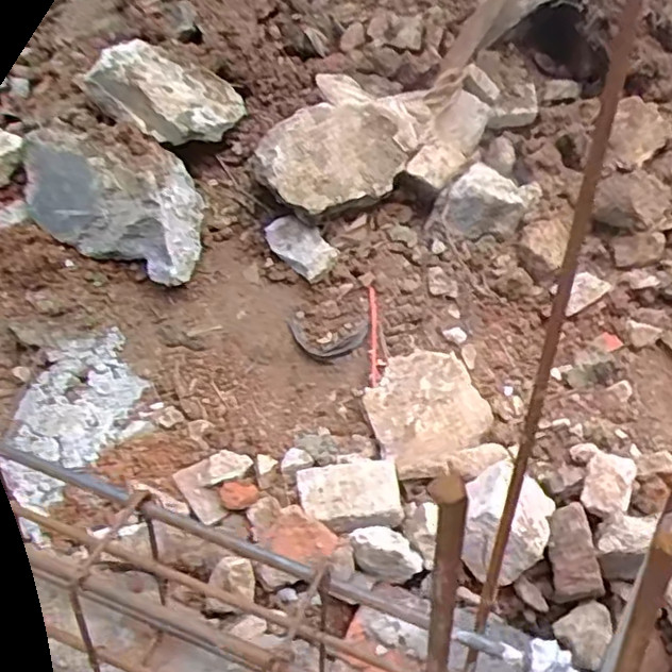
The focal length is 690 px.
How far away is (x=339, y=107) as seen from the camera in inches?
36.67

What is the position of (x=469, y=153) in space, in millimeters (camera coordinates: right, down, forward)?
(194, -265, 1008)

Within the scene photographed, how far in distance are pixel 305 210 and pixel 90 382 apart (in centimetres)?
34.0

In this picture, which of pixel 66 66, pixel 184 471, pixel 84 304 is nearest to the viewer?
pixel 184 471

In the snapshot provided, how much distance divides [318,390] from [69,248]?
361 mm

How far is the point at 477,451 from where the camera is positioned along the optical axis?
77.6 cm

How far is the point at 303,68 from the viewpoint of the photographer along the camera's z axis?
3.314 feet

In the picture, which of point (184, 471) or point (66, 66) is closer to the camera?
point (184, 471)

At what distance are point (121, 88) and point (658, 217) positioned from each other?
0.695 m

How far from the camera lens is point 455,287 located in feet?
3.034

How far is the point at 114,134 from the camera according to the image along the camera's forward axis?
854 millimetres

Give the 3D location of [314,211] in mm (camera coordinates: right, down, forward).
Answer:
(-27, -155, 864)

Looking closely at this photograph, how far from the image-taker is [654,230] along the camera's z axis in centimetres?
89.3

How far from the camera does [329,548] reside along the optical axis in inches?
27.43

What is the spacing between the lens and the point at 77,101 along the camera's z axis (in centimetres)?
90.2

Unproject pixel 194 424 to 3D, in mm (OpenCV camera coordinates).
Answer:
(-169, 106, 829)

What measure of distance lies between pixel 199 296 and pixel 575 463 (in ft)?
1.641

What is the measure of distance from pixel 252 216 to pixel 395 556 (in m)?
0.482

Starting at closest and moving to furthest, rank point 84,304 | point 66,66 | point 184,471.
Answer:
point 184,471
point 84,304
point 66,66

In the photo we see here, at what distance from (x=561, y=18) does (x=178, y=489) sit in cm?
86.9

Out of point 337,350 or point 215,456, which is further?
point 337,350

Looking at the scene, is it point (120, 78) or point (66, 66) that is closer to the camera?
point (120, 78)

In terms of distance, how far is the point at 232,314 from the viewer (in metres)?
0.895
